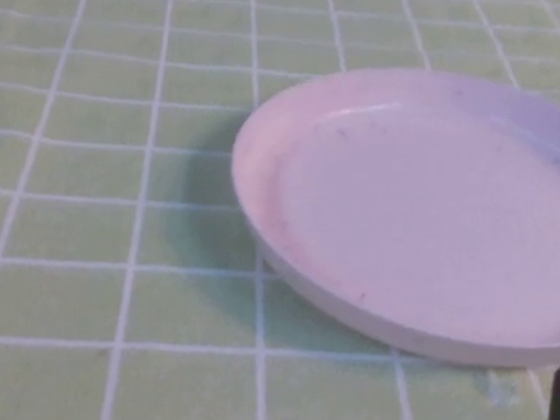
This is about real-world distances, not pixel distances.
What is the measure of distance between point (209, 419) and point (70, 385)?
46 millimetres

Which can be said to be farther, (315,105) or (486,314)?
(315,105)

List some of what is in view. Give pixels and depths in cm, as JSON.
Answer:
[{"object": "pink plate", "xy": [303, 154], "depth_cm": 38.3}]

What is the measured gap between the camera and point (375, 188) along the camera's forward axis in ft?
1.207

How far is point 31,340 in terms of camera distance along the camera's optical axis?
0.280 m

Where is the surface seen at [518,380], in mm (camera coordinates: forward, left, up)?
(288, -82, -59)

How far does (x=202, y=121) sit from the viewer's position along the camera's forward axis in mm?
401

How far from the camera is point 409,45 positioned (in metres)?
0.486

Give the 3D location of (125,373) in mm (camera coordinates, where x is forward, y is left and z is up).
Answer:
(273, 50, -53)

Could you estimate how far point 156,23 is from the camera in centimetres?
47.6

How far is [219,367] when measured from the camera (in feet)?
0.917

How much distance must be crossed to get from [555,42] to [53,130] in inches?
11.75

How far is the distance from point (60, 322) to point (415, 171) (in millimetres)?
173

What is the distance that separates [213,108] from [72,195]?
94mm

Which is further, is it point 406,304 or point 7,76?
point 7,76

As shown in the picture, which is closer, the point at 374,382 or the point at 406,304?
the point at 374,382

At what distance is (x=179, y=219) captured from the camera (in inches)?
13.37

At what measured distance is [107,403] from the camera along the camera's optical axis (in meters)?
0.263
